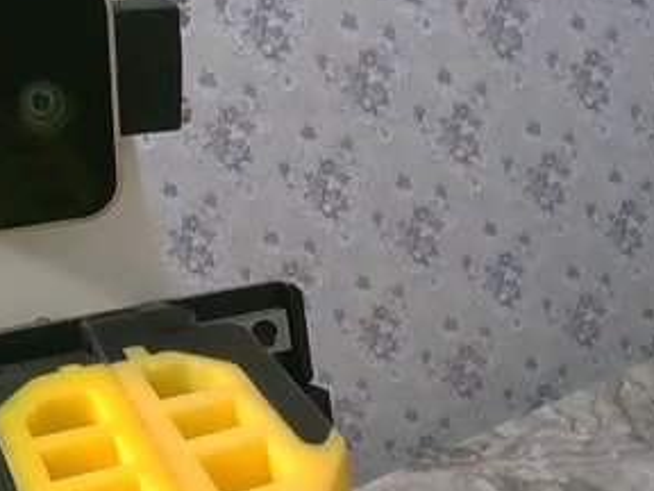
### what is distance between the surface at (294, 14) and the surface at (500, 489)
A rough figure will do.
39 cm

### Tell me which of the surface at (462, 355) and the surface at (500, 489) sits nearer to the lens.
the surface at (500, 489)

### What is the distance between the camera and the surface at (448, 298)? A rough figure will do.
76 cm

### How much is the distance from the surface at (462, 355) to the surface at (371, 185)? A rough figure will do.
17 cm

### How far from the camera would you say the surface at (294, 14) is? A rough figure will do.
69 cm

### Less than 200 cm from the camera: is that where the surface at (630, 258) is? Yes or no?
yes

